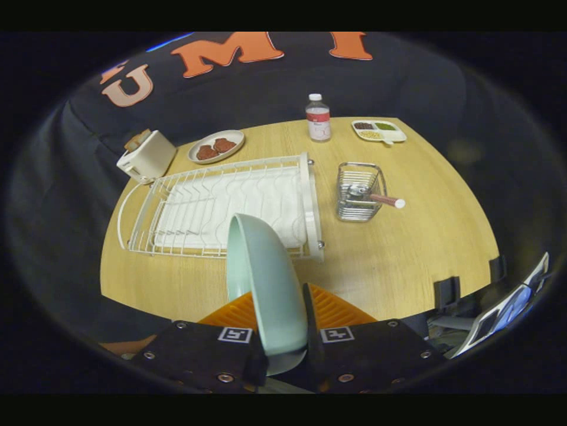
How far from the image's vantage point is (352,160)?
1.498 feet

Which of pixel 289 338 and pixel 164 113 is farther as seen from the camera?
pixel 164 113

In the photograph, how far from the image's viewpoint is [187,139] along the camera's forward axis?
71.8 centimetres

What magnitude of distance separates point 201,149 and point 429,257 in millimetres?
711

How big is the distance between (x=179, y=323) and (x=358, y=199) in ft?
1.23

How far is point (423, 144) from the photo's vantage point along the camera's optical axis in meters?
0.45

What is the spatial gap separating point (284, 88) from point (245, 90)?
5.47 inches

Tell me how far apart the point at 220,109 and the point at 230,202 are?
46.9 cm

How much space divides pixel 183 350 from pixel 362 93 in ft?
2.69

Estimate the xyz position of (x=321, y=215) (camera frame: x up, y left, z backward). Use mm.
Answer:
(-4, -78, -391)

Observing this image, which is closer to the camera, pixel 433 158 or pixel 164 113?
pixel 433 158

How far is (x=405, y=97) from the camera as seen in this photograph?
510mm

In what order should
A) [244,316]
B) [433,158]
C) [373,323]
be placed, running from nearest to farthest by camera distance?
1. [373,323]
2. [244,316]
3. [433,158]

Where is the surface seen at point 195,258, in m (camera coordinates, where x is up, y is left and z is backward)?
(-0.114, 0.196, -0.386)

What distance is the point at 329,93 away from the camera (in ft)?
1.82

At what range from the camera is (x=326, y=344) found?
0.196 feet

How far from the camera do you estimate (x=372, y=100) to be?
1.832 ft

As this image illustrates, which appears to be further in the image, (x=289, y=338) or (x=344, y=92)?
(x=344, y=92)

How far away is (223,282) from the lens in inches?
13.70

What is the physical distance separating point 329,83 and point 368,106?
0.606ft

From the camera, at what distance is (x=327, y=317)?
3.49 inches

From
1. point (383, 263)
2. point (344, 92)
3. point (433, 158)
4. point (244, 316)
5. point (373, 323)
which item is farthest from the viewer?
point (344, 92)

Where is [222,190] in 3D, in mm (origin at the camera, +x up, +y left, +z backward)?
(65, 153, -466)
